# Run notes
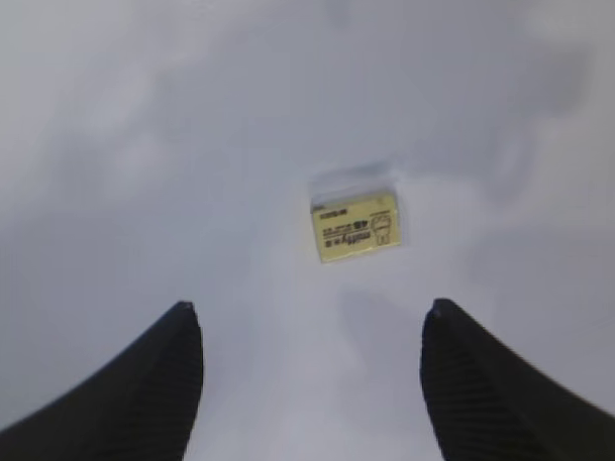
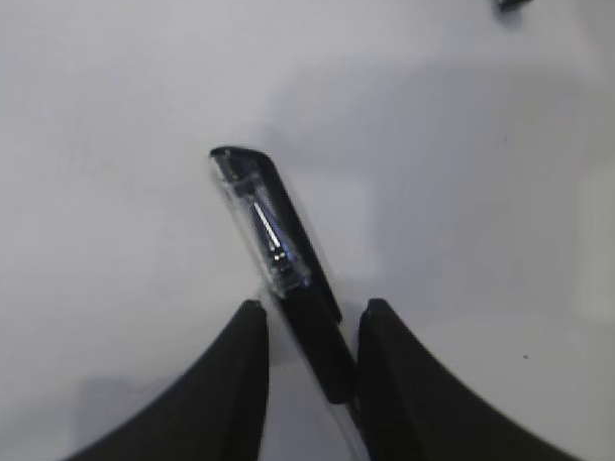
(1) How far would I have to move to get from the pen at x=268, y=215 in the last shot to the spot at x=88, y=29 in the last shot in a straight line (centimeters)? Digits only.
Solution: 5.8
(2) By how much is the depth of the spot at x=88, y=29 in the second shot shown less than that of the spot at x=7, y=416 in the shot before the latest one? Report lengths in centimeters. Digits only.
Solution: 9.8
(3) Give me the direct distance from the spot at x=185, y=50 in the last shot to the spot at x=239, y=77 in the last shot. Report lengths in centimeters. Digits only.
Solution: 1.4
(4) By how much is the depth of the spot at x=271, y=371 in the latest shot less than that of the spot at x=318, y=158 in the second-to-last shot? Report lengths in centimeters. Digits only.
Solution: 6.2
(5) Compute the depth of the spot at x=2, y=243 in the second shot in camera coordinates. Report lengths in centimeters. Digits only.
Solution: 11.2
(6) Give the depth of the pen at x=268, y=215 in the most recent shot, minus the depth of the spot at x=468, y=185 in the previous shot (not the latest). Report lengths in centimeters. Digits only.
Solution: -8.0
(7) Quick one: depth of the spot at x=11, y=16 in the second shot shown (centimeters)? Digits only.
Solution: 10.8
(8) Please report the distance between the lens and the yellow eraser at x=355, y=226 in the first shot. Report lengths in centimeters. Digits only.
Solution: 18.9
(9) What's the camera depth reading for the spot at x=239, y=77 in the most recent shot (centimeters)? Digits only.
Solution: 11.9
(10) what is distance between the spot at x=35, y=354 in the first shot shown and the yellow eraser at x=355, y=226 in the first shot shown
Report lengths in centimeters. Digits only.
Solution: 13.7
